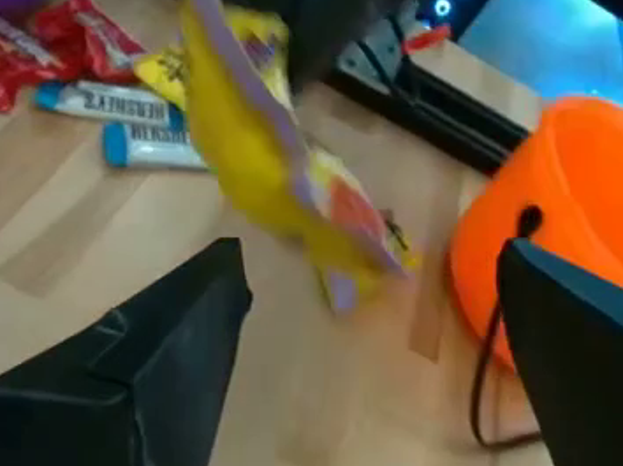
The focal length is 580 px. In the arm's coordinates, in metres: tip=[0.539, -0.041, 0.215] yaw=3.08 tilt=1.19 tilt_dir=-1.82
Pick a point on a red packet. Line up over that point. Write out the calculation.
Red packet: pixel (74, 27)
Going straight down, the gripper lands: below the image
Error right in the image: about -0.117 m
Error up in the image: about 0.279 m
Image right, in the arm's axes = (cos(yaw), sin(yaw)) = (cos(3.08), sin(3.08)) = (-0.998, 0.062)
Image up, in the arm's axes = (-sin(yaw), cos(yaw)) = (-0.062, -0.998)
Move = error right * image right + error up * image up = -0.117 * (-0.998, 0.062) + 0.279 * (-0.062, -0.998) = (0.099, -0.286) m
Goal = tip + move = (0.539, -0.041) + (0.099, -0.286) = (0.638, -0.327) m
Length of the move = sqrt(0.099^2 + (-0.286)^2) = 0.303 m
Lined up already (within 0.02 m)? 0.303 >= 0.02, so no
